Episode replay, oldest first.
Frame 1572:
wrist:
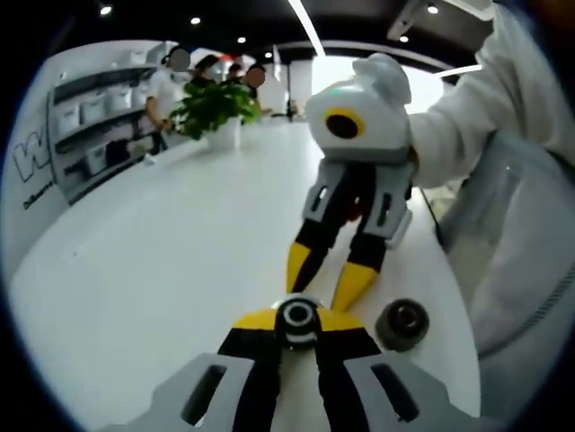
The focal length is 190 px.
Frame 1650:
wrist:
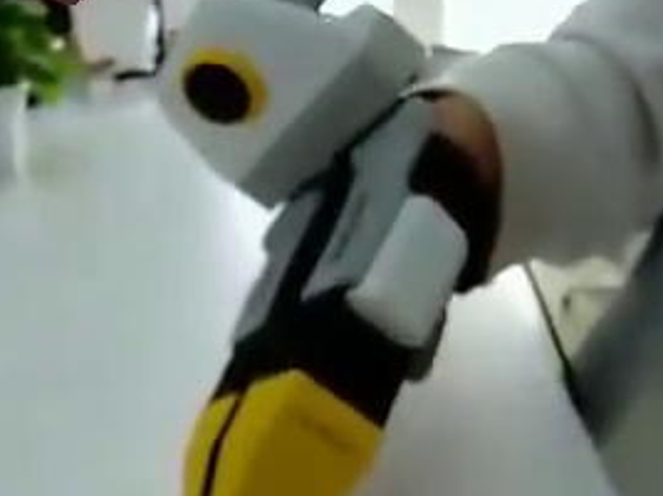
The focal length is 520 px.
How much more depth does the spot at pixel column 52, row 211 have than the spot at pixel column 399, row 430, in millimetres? 258 millimeters
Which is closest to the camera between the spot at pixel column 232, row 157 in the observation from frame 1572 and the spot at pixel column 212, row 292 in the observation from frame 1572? the spot at pixel column 212, row 292 in the observation from frame 1572
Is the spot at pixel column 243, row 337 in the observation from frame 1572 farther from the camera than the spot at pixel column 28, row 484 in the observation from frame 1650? no
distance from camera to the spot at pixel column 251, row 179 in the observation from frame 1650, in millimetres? 176 millimeters
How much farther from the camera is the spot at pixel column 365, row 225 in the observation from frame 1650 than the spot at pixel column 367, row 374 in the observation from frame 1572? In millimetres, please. 86 millimeters
